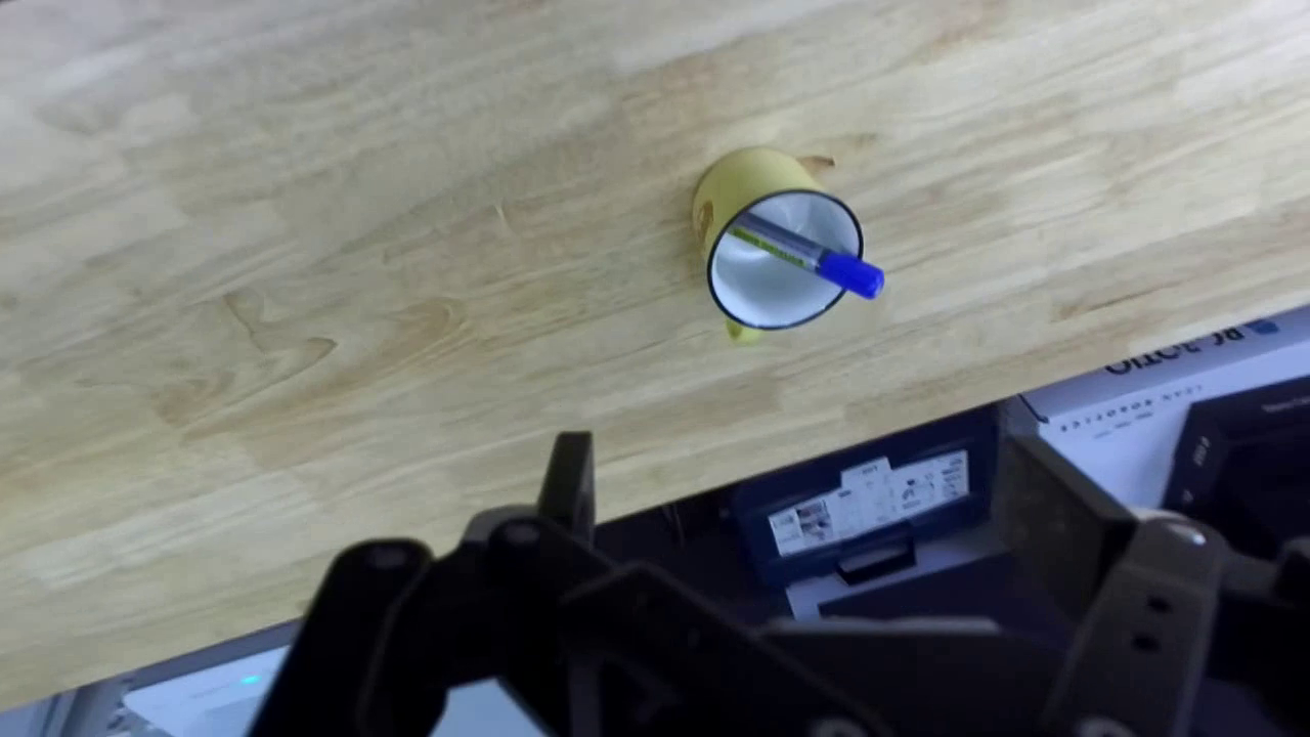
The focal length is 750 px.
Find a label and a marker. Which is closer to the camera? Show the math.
Label: at (884, 494), depth: about 108.1 cm
Marker: at (834, 264), depth: about 45.3 cm
Compare the depths: 45.3 < 108.1
Answer: marker
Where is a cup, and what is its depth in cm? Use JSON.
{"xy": [771, 295], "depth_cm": 49.0}
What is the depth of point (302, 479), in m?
0.608
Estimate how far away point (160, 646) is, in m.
0.705
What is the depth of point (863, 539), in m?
1.138
